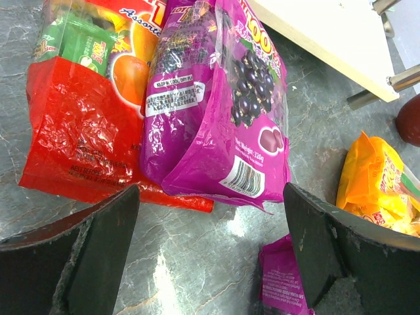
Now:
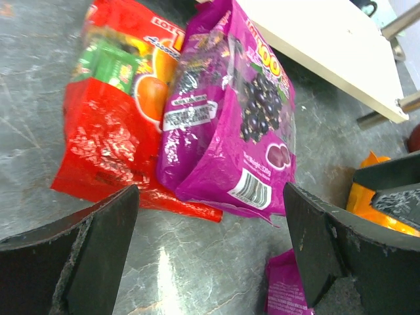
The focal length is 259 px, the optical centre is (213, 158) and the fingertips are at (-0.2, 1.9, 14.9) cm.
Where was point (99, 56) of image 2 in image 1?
[66, 31]
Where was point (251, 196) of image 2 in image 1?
[243, 185]
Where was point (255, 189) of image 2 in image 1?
[248, 177]
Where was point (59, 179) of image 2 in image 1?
[27, 175]
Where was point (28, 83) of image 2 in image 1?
out of view
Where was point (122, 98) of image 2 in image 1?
[97, 81]
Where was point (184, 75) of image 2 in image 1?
[166, 53]
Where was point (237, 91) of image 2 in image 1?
[226, 70]
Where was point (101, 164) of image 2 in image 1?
[75, 157]
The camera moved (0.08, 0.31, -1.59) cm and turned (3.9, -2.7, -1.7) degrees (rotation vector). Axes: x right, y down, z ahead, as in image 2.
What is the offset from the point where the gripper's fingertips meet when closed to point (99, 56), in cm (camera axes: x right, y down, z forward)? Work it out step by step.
Match in image 1: (66, 31)
Lens distortion: small
With the camera's turn undone = (66, 31) rotated by (-3.9, 2.7, 1.7) degrees = (89, 51)
Parallax in x = 89 - 99 = -10 px
Pixels from centre = 89 - 213 = -124 px
Depth = (focal length · move right - pixels from centre · move ahead) / parallax = (259 · 0.08 - (-124) · (-1.59)) / (-10) = (20.72 - 197.16) / (-10) = -176.44 / (-10) = 17.6 cm
Right of the camera ≈ -7.9 cm
Down from the camera ≈ -7.0 cm
Offset = (right, down, depth) - fingertips = (-7.9, -7.0, 17.6) - (-0.2, 1.9, 14.9) = (-7.7, -8.9, 2.7) cm
If I closed now, would that point be between the fingertips? no
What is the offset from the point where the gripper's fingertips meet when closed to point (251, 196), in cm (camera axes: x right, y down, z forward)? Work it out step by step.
Match in image 1: (243, 185)
Lens distortion: small
With the camera's turn undone = (243, 185) rotated by (-3.9, 2.7, 1.7) degrees = (255, 204)
Parallax in y = 204 - 196 = 8 px, too small to triangulate
Depth ≈ 19.2 cm
Right of the camera = (x - centre x) · depth / focal length = (251 - 213) · 19.2 / 259 = 2.8 cm
Down from the camera = (y - centre y) · depth / focal length = (196 - 158) · 19.2 / 259 = 2.8 cm
Offset = (right, down, depth) - fingertips = (2.8, 2.8, 19.2) - (-0.2, 1.9, 14.9) = (3.0, 0.9, 4.3) cm
If I closed now, would that point be between the fingertips? no
